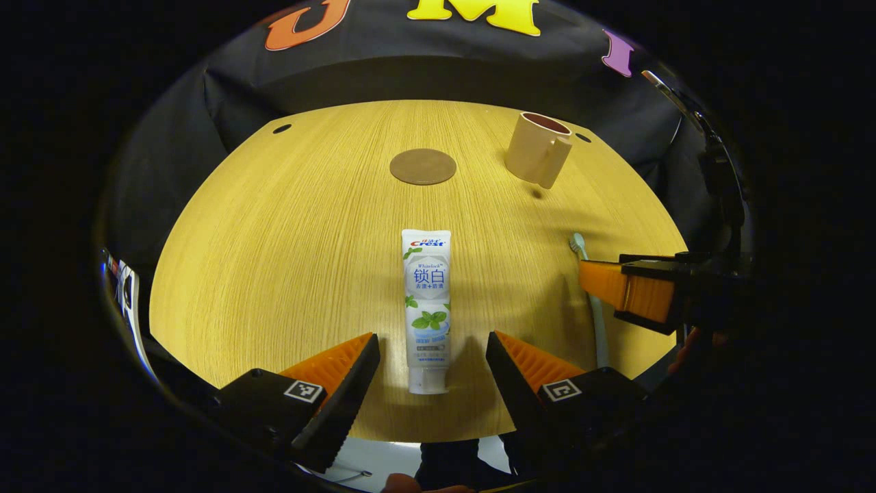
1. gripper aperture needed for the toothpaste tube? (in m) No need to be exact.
0.03 meters
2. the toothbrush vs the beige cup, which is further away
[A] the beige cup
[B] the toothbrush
A
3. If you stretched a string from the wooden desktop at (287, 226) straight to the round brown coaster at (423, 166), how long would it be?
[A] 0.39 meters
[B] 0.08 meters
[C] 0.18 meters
C
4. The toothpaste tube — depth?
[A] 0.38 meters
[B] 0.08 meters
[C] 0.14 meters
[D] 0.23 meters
C
